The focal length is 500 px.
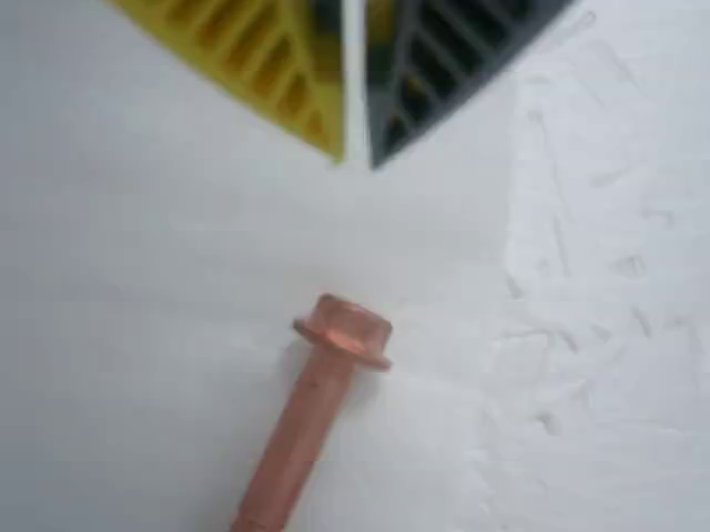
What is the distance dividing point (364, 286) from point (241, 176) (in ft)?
0.259

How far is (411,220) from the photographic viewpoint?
226 millimetres

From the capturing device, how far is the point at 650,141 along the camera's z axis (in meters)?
0.214

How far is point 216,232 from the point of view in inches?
9.36

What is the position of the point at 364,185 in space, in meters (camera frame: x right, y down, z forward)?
(0.005, -0.038, 0.230)

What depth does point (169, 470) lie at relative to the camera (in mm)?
232

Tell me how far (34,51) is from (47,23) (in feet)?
0.051

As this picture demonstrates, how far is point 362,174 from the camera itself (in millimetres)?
230

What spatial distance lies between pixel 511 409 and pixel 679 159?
12.7 centimetres

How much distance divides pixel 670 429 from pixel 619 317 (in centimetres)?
4.9

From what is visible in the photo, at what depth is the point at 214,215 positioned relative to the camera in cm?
23.9

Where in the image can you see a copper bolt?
[316,410]

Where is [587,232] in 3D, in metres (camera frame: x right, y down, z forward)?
(0.099, -0.015, 0.215)

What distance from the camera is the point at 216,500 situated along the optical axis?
0.750 feet

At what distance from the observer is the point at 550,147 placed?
0.219 m
